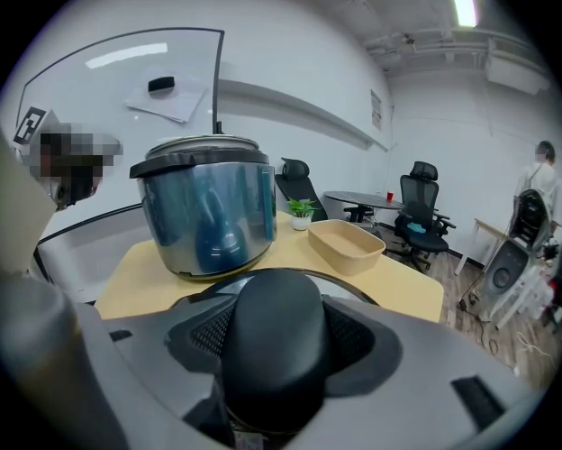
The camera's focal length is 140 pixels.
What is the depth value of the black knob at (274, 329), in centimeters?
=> 6.8 centimeters, roughly.
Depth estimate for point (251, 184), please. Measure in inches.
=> Its depth is about 7.4 inches.
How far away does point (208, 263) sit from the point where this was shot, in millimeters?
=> 177 millimeters.
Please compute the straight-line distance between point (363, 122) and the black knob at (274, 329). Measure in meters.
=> About 2.026 meters apart.
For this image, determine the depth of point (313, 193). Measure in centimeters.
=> Roughly 119.3 centimeters.
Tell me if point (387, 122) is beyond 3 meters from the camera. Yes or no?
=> no
